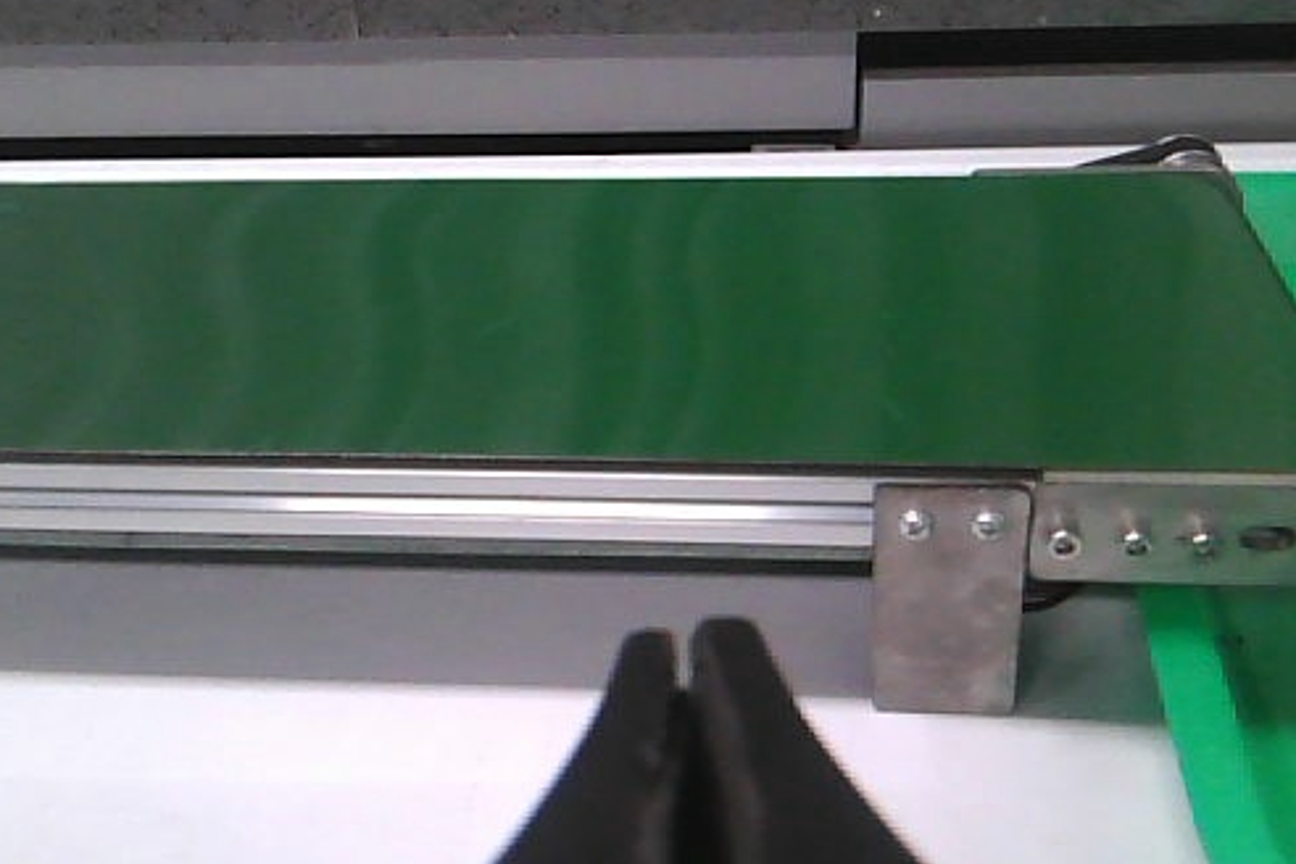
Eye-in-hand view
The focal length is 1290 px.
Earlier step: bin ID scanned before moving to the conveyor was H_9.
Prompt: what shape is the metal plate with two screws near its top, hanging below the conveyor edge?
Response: It's an upright rectangle with slightly rounded corners.

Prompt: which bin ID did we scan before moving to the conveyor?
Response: The scanned bin ID was H_9.

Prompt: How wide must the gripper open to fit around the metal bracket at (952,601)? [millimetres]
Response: 34 mm

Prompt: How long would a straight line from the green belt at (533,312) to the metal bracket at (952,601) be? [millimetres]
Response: 136 mm

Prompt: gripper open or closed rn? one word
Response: Closed

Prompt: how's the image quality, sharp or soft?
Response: The image is a bit soft and grainy, with the gripper fingertips slightly blurred.

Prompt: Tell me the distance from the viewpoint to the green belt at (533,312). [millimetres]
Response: 352 mm

